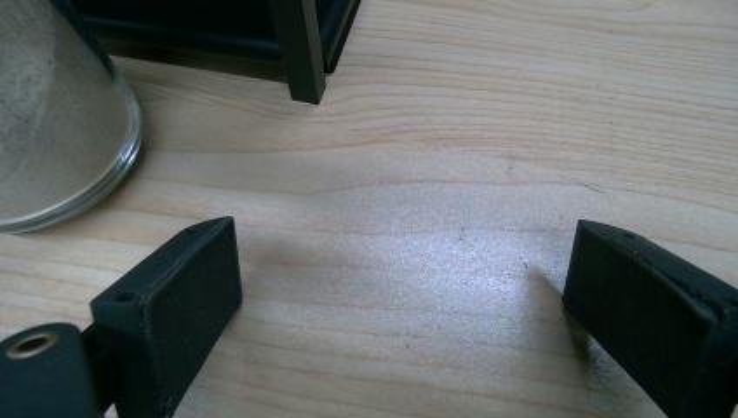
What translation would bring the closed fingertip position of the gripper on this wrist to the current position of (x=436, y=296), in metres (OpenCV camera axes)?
(0.014, 0.023, 0.015)

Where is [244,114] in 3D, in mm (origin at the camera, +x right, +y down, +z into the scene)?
(-52, -40, 159)

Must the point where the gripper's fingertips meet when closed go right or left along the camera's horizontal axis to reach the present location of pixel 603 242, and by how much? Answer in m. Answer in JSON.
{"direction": "right", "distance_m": 0.043}

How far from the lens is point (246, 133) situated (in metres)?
0.16

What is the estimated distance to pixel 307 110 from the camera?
15.9 centimetres

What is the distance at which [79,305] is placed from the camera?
0.13m

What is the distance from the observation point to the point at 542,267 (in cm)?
13.0

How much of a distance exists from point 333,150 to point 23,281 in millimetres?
120

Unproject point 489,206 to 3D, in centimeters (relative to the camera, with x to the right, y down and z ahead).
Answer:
(4.5, -0.1, 14.0)

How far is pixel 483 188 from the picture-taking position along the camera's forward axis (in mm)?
142

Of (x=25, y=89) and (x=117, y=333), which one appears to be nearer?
(x=117, y=333)

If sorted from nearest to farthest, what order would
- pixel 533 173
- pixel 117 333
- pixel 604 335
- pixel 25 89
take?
1. pixel 117 333
2. pixel 604 335
3. pixel 25 89
4. pixel 533 173

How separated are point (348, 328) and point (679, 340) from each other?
0.09 meters

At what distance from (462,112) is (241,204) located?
0.10 meters

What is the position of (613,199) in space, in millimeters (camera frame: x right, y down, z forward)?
(90, -3, 139)

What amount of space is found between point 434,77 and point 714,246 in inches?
4.72

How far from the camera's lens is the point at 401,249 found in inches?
5.29

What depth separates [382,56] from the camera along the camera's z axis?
0.17m

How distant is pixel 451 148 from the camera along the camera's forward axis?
0.15 m

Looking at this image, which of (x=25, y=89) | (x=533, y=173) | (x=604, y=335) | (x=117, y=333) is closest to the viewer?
(x=117, y=333)

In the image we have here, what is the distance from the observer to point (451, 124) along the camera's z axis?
154 mm

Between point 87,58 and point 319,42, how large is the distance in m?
0.08

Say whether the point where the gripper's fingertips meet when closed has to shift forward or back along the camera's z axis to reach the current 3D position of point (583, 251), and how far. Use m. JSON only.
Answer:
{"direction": "back", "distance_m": 0.022}

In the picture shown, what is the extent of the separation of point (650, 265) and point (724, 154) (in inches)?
4.57

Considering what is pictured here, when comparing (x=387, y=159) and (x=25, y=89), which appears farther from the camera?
(x=387, y=159)

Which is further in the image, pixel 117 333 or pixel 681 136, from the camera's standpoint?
pixel 681 136

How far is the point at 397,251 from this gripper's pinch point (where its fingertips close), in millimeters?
24
